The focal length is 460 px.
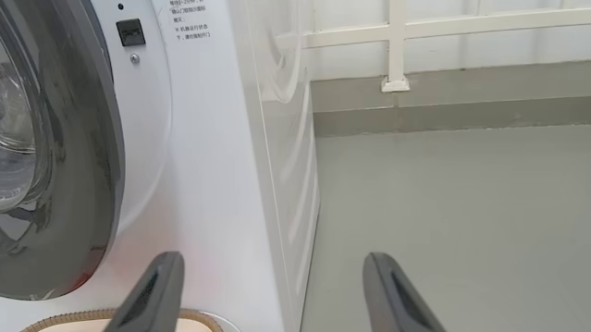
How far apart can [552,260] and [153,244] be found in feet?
1.873

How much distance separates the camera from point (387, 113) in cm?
106.3

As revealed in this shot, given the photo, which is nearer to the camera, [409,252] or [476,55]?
[409,252]

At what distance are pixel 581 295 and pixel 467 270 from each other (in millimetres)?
143

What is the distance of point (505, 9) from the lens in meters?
1.084

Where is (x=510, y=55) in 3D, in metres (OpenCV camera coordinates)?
(0.527, -0.271, 1.175)

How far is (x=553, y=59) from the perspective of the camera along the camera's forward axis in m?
1.166

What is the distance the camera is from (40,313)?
570 mm

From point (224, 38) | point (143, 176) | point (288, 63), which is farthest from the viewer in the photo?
point (288, 63)

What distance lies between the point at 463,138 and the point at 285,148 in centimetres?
63.7

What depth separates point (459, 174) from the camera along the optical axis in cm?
91.6

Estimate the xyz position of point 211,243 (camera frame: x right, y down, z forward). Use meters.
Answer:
(-0.087, 0.080, 0.460)

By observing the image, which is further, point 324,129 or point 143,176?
point 324,129

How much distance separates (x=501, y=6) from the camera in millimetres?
1083

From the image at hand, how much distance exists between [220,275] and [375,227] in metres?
0.387

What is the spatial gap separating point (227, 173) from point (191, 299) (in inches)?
7.36

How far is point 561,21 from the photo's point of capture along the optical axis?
3.430ft

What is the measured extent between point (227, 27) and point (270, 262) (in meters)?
0.235

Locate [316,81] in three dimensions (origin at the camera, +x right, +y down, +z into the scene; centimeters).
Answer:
(5.2, -21.5, 118.4)

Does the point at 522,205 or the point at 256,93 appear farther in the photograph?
the point at 522,205

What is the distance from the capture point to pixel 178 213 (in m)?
0.446

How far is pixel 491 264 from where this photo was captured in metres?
0.693

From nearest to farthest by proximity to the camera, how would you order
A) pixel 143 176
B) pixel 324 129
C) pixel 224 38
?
pixel 224 38 → pixel 143 176 → pixel 324 129
